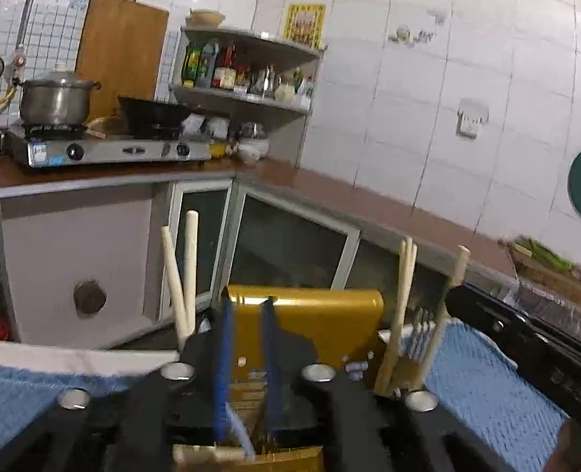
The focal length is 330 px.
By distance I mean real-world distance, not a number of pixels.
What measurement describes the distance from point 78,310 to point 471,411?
113.2cm

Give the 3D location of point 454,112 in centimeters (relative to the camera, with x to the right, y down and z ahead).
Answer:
(76.4, -54.9, 132.8)

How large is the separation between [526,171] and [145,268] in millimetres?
1652

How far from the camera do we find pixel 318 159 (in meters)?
1.735

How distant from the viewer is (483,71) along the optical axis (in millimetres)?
1206

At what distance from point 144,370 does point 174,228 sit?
2.951ft

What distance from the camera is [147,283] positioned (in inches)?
47.22

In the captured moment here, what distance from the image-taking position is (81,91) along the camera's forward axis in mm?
800

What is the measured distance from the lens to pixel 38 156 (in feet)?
2.202

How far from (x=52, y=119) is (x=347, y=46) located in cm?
141.0

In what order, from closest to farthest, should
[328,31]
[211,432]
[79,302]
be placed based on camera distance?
[211,432] < [79,302] < [328,31]

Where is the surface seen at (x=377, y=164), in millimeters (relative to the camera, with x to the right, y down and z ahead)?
(429, -345, 1577)

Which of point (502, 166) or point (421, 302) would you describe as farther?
point (502, 166)

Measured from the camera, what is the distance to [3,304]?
68.7 cm

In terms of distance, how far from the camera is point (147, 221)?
3.591 feet

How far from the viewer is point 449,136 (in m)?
1.368

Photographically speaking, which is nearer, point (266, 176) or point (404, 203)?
point (266, 176)

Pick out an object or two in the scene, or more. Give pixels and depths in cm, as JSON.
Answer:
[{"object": "yellow utensil holder", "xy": [301, 320], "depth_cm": 18.9}, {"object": "gas stove", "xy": [117, 147], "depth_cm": 88.6}, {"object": "wooden-handled fork", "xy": [425, 330], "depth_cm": 20.8}]
